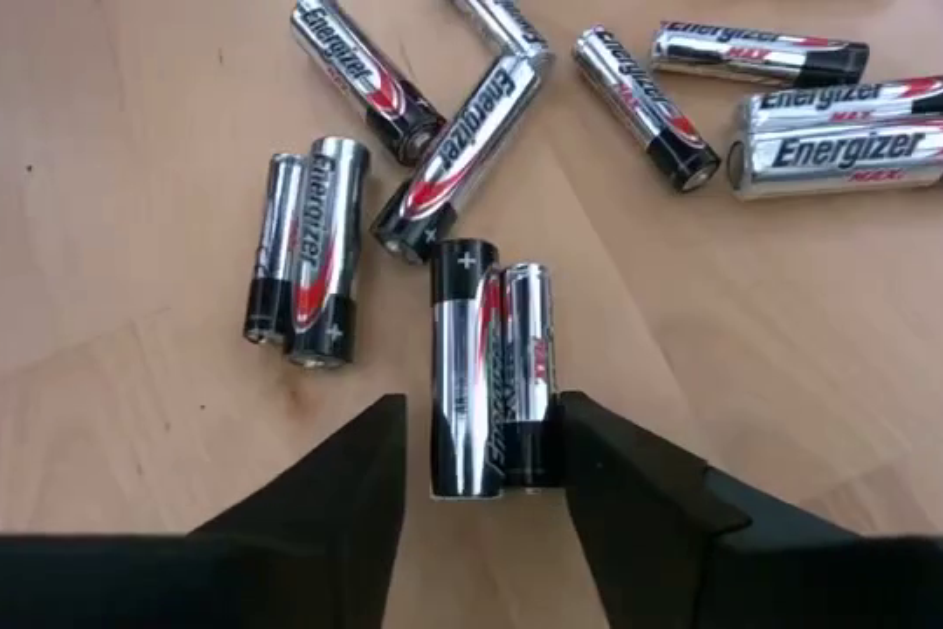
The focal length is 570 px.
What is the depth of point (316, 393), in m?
0.115
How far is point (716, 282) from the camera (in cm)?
11.0
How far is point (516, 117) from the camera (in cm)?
12.3
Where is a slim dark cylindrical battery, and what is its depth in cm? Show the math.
Position in the image: (465, 439)
Edges: (467, 240), (467, 498)
Apparent size = 498 - 240 = 258 px
Real size ~ 4.7 cm
Distance from the camera = focal length * real size / apparent size = 570 * 4.7 / 258 = 10.4 cm
